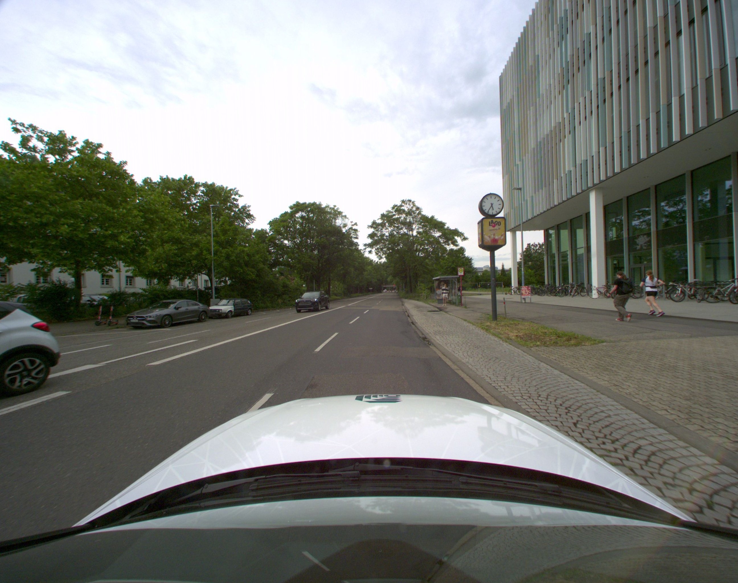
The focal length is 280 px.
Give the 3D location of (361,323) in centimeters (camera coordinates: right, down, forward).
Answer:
(-60, 158, 1297)

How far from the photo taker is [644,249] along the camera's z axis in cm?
2118

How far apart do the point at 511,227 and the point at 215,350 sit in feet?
114

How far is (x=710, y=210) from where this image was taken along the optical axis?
19925 millimetres

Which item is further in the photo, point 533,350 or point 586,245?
point 586,245

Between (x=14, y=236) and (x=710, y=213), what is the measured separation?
146 ft

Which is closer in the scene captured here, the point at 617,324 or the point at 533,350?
the point at 533,350

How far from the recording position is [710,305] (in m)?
11.9

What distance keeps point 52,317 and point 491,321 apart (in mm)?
12223

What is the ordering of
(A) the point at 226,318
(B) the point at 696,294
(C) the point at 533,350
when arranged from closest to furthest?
(C) the point at 533,350 < (B) the point at 696,294 < (A) the point at 226,318

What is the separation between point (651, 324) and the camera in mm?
8556

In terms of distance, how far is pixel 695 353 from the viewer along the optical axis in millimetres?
5211

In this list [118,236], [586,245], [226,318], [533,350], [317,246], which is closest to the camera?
[533,350]

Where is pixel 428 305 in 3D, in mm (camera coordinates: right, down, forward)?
(5165, 1476, 26214)

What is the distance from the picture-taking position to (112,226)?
15795 mm

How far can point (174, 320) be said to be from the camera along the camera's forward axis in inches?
594

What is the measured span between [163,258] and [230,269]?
301 inches

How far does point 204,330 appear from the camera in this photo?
12668 mm

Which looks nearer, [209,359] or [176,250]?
[209,359]

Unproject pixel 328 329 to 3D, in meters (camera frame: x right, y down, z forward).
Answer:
(-1.83, 1.57, 11.09)

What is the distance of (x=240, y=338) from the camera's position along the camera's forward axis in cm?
920

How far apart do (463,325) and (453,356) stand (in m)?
5.38

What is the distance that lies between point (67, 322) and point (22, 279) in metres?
34.8
